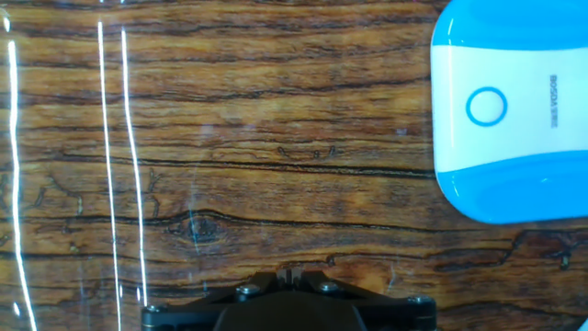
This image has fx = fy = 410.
The button — how wide is it in reality?
2.6 cm
camera to the button distance pls
[a] 27.9 cm
[b] 13.1 cm
[c] 59.7 cm
[d] 127.5 cm
[a] 27.9 cm
